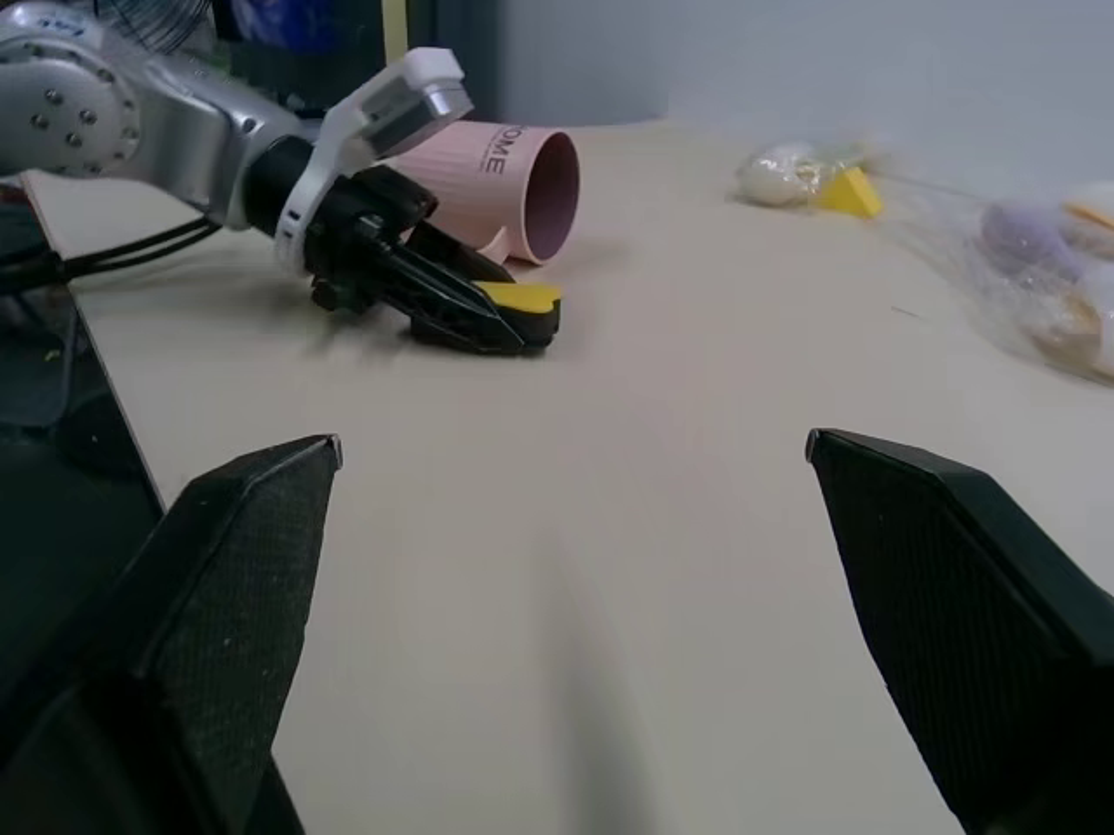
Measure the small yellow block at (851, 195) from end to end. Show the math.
Actual size ≈ 3.9 cm
Edges: (847, 212), (858, 168)
Size in the image = √((858 − 847)² + (212 − 168)²) = 45 px
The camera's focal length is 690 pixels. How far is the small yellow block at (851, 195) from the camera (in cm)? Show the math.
Distance = focal length × actual size / size in the image = 690 × 3.9 / 45 = 59.8 cm
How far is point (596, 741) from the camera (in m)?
0.170
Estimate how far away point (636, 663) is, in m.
0.190
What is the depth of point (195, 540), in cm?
6.5
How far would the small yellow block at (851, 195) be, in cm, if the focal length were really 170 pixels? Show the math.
Distance = focal length × actual size / size in the image = 170 × 3.9 / 45 = 14.7 cm
